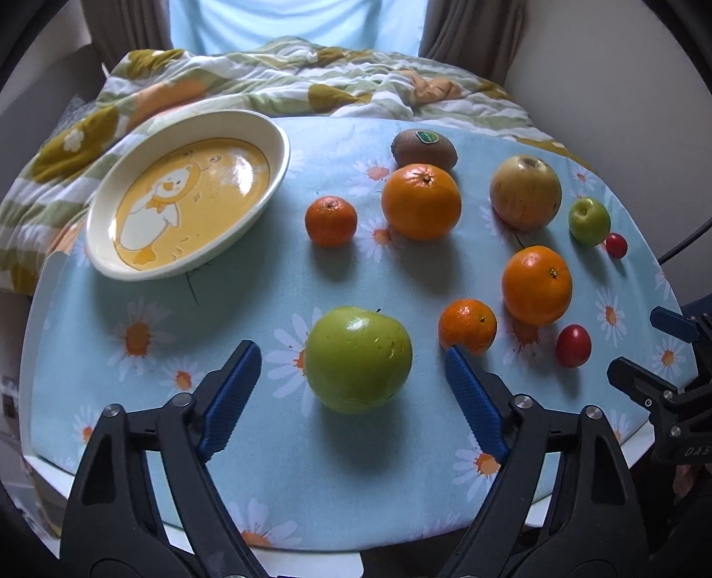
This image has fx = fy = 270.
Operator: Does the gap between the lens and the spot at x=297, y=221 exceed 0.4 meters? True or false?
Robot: False.
